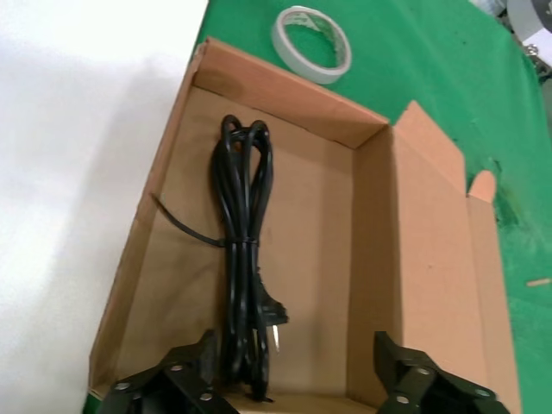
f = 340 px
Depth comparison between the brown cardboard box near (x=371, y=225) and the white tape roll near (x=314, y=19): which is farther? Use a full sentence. Depth comparison of the brown cardboard box near (x=371, y=225) and the white tape roll near (x=314, y=19): the farther is the white tape roll.
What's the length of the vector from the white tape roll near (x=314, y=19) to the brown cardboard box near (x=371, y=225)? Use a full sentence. The Euclidean distance from the white tape roll near (x=314, y=19) to the brown cardboard box near (x=371, y=225) measures 24.2 centimeters.
